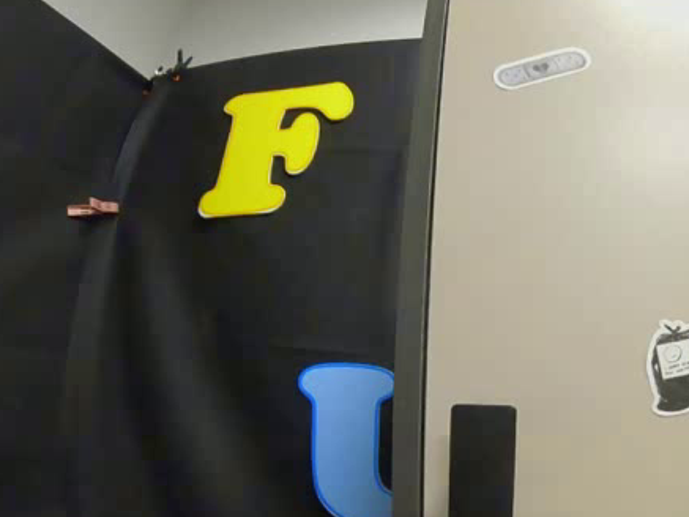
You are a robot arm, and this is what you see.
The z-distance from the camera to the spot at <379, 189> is 0.782 m.
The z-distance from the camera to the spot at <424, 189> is 0.274 m.
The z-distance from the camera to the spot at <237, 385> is 0.754 m.
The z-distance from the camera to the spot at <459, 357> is 0.235 m.
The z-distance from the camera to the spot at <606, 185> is 0.235 m.
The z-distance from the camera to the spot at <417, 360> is 0.241 m.
